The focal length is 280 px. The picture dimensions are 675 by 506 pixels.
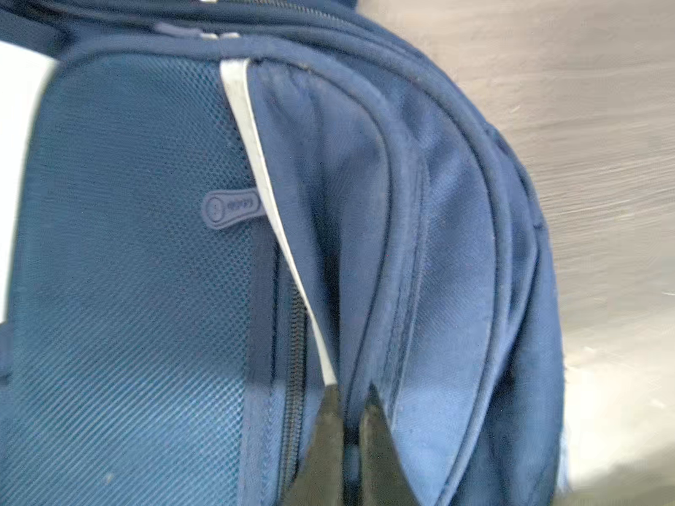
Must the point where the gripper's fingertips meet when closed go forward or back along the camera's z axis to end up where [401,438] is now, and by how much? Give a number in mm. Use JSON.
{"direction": "forward", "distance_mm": 27}

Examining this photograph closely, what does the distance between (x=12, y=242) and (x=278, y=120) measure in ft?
0.407

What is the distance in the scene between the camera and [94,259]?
114 millimetres

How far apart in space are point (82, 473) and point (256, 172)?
0.424 feet

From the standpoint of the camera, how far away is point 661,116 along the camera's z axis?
0.743ft

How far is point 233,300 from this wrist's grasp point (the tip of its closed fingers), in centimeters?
5.6

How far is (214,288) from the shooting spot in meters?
0.114

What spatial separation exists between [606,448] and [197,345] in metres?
0.358

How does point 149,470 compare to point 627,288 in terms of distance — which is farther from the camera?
point 627,288

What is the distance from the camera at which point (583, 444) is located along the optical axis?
25.1 cm

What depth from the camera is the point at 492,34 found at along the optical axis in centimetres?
19.4

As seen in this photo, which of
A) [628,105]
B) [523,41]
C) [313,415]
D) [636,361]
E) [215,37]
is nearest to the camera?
[215,37]

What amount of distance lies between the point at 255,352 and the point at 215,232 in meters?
0.048

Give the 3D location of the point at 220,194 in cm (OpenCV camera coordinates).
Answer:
(-4.3, -2.0, 10.4)

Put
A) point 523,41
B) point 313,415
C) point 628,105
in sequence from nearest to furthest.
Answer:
1. point 313,415
2. point 523,41
3. point 628,105

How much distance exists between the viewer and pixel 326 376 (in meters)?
0.093

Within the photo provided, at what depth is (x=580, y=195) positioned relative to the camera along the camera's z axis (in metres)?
0.220

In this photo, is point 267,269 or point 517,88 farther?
point 517,88

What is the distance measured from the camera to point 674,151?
0.232 m

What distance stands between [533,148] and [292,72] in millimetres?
200

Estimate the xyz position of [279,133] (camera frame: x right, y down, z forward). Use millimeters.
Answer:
(-20, -40, 100)

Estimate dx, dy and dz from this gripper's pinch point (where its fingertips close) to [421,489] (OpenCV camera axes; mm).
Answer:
(37, 56, 39)

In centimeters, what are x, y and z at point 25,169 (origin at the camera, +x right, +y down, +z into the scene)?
(-13.1, -3.3, 12.2)

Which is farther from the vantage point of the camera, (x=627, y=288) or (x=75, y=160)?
(x=627, y=288)

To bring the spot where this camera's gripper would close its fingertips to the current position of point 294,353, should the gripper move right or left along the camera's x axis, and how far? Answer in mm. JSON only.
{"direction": "left", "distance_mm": 20}

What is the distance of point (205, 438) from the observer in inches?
4.61

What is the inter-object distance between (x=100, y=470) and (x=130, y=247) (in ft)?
0.272
